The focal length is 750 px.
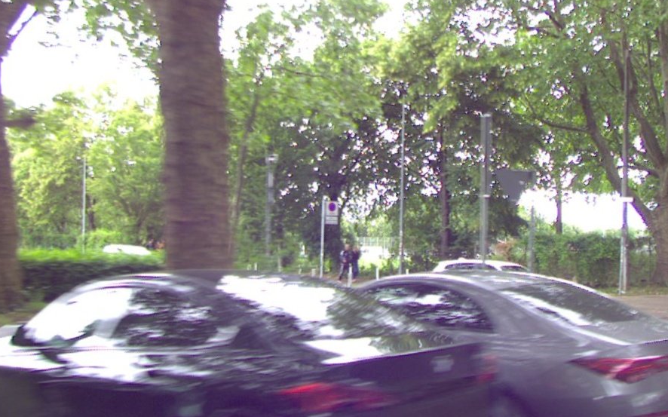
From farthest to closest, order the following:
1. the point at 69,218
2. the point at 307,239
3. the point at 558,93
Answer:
the point at 69,218 → the point at 307,239 → the point at 558,93

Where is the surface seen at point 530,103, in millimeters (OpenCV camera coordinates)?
(10313, -5261, 39940)

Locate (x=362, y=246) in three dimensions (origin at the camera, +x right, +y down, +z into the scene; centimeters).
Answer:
(140, 184, 3685)

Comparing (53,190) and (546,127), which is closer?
(546,127)

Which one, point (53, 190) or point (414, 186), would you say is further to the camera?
point (53, 190)

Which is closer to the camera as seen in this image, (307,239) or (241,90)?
(241,90)

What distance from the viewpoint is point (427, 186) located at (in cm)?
3676

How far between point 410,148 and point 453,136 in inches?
150

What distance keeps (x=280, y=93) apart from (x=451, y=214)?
15.4 m

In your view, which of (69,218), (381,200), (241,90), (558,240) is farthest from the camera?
(69,218)

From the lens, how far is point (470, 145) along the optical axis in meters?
33.5

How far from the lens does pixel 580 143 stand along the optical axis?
3634cm

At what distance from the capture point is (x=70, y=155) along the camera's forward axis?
60640 millimetres

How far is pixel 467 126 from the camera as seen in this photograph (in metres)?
32.9

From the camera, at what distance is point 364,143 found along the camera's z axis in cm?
3580

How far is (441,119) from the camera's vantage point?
29909 mm

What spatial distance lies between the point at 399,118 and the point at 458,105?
330 inches

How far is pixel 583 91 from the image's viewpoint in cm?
3388

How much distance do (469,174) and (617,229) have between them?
26.7 feet

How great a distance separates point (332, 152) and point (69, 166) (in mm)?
36098

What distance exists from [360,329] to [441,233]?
3117cm

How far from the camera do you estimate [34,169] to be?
59.6 metres

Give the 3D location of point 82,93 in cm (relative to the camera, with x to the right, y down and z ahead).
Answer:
(-553, -241, 1642)
